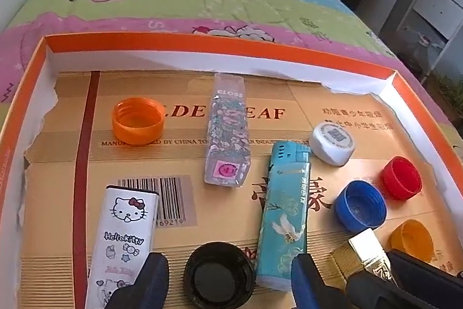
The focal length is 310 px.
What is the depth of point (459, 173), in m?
0.198
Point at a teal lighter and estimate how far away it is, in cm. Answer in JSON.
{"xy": [283, 229], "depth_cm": 14.2}
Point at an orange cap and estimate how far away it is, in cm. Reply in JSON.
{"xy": [138, 117], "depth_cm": 16.9}
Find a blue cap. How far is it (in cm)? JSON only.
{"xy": [358, 204], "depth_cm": 17.2}
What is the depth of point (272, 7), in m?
0.356
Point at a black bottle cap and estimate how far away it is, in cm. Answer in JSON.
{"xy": [219, 274], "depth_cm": 13.1}
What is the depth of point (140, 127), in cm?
16.8
